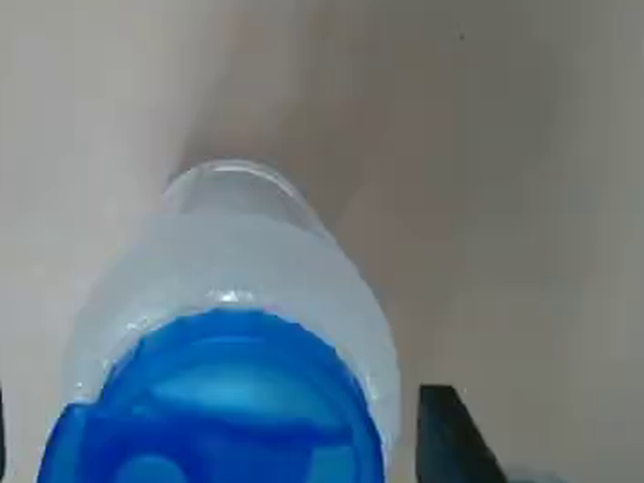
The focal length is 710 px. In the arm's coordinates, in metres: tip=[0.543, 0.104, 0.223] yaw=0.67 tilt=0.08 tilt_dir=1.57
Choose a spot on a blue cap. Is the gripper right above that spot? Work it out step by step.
Blue cap: pixel (222, 463)
Spot straight below the gripper: (214, 394)
Error right in the picture: about 0.001 m
Error up in the picture: about -0.006 m
Picture right, in the arm's axes = (cos(yaw), sin(yaw)) = (cos(0.67), sin(0.67)) = (0.784, 0.621)
Picture up, in the arm's axes = (-sin(yaw), cos(yaw)) = (-0.621, 0.784)
Move = error right * picture right + error up * picture up = 0.001 * (0.784, 0.621) + (-0.006) * (-0.621, 0.784) = (0.005, -0.004) m
Goal = tip + move = (0.543, 0.104) + (0.005, -0.004) = (0.548, 0.100) m
Distance to move = sqrt(0.005^2 + (-0.004)^2) = 0.006 m
Lined up (within 0.02 m)? 0.006 < 0.02, so yes
